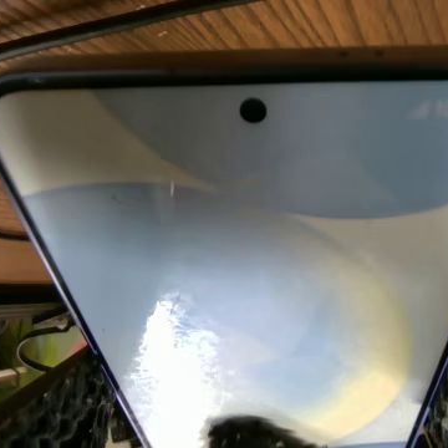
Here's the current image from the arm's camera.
### Please estimate the fingertips' distance from the phone at 264,193. Roughly is fine.
0.05 m.

